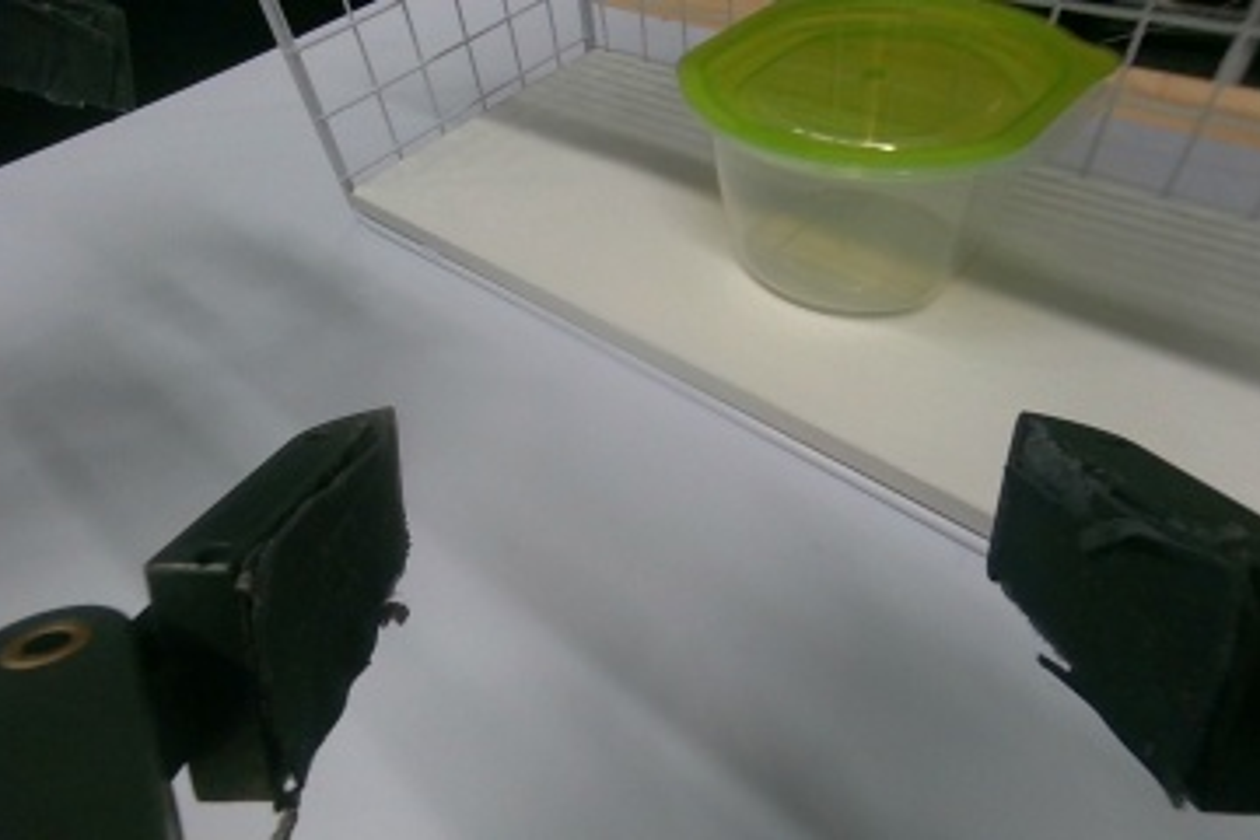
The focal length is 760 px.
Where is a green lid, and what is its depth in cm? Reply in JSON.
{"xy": [887, 85], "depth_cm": 22.6}
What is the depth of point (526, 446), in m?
0.232
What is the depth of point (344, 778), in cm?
17.1
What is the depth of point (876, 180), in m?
0.181
